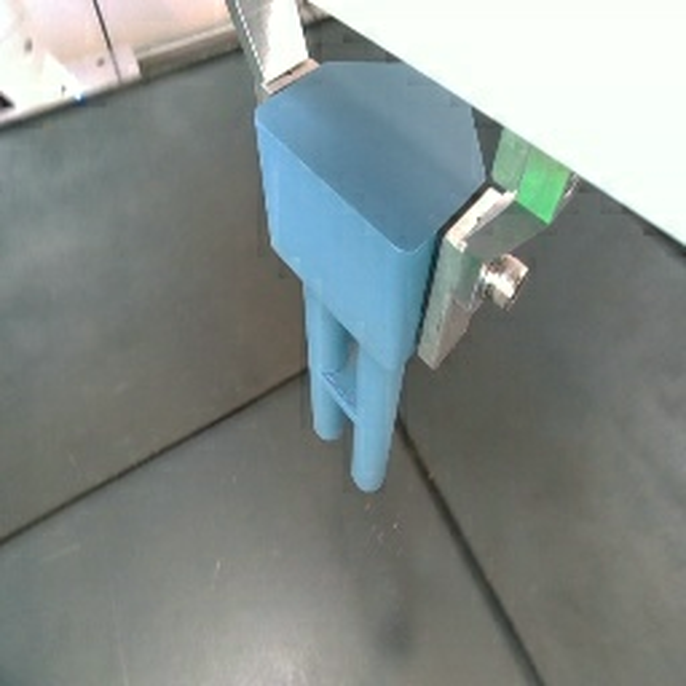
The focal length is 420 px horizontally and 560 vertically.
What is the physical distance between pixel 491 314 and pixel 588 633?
0.556ft

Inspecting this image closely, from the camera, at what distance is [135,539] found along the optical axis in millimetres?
329

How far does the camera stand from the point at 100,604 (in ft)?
1.012

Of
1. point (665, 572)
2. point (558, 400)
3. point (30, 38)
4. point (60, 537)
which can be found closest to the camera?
point (665, 572)

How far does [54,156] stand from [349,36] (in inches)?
9.71

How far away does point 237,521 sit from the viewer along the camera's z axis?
33.5 cm

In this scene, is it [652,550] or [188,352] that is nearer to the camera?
[652,550]

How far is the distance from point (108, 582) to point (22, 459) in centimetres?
9.8

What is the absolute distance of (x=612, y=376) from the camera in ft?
0.881

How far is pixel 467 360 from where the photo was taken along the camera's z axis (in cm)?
33.0

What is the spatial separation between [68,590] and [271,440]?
0.568 ft

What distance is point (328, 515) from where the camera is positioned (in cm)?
33.6

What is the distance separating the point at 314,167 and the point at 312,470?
25.7 centimetres

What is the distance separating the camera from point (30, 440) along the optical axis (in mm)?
321

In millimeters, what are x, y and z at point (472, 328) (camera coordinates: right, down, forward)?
(108, -10, 330)

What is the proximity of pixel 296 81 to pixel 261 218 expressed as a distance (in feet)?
0.718

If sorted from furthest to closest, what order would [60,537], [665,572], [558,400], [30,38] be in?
[30,38] > [60,537] > [558,400] > [665,572]

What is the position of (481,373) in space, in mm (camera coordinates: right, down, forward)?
(112, 16, 322)

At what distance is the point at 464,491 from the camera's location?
31.9 centimetres

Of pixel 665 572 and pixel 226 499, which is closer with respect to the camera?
pixel 665 572

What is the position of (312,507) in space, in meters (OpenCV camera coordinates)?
(-0.018, 0.098, 0.340)

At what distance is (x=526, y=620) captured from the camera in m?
0.283

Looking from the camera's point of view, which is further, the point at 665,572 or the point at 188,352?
the point at 188,352
